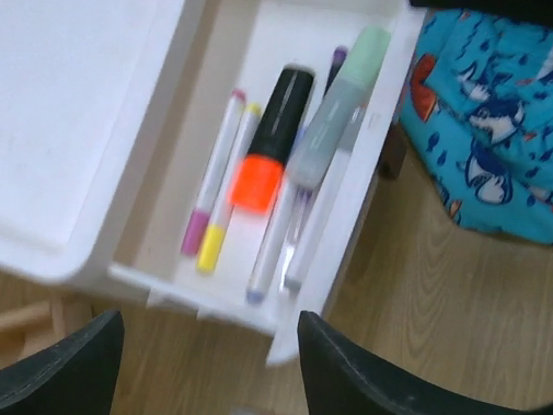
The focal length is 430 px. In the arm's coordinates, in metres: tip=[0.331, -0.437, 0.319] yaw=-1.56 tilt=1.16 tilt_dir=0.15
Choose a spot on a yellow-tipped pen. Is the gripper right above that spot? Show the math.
Yellow-tipped pen: pixel (223, 193)
Spot straight below the gripper: (312, 360)
Gap right in the image ≈ -0.033 m
Gap up in the image ≈ 0.104 m
Image right, in the arm's axes = (cos(yaw), sin(yaw)) = (cos(-1.56), sin(-1.56)) = (0.011, -1.000)
Image up, in the arm's axes = (-sin(yaw), cos(yaw)) = (1.000, 0.011)
Move = gap right × image right + gap up × image up = -0.033 × (0.011, -1.000) + 0.104 × (1.000, 0.011) = (0.104, 0.034) m
New position = tip + move = (0.331, -0.437) + (0.104, 0.034) = (0.435, -0.403) m
Distance to move = √(0.104² + 0.034²) = 0.109 m
Lined up (within 0.02 m)? 0.109 ≥ 0.02, so no
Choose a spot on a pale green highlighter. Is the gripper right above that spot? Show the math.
Pale green highlighter: pixel (335, 104)
Spot straight below the gripper: (312, 360)
Gap right in the image ≈ 0.046 m
Gap up in the image ≈ 0.150 m
Image right, in the arm's axes = (cos(yaw), sin(yaw)) = (cos(-1.56), sin(-1.56)) = (0.011, -1.000)
Image up, in the arm's axes = (-sin(yaw), cos(yaw)) = (1.000, 0.011)
Move = gap right × image right + gap up × image up = 0.046 × (0.011, -1.000) + 0.150 × (1.000, 0.011) = (0.151, -0.044) m
New position = tip + move = (0.331, -0.437) + (0.151, -0.044) = (0.482, -0.481) m
Distance to move = √(0.151² + (-0.044)²) = 0.157 m
Lined up (within 0.02 m)? 0.157 ≥ 0.02, so no
